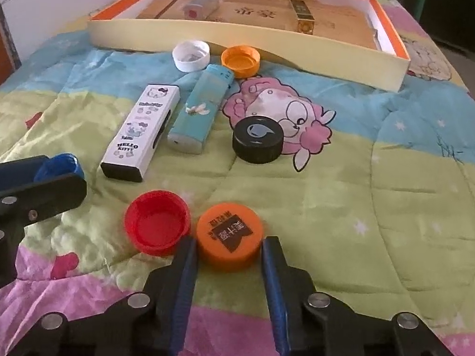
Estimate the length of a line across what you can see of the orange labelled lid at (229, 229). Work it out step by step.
Real size ≈ 3.0 cm
Edge pixels: (217, 266), (238, 203)
Size in pixels = √((238 - 217)² + (266 - 203)²) = 66 px
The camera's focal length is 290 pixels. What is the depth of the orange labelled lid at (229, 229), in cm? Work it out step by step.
Depth = focal length · real size / size in pixels = 290 · 3.0 / 66 = 13.2 cm
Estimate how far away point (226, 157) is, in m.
0.168
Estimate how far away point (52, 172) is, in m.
0.150
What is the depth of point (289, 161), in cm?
16.6
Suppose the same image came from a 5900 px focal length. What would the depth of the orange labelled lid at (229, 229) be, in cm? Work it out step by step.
Depth = focal length · real size / size in pixels = 5900 · 3.0 / 66 = 268.2 cm
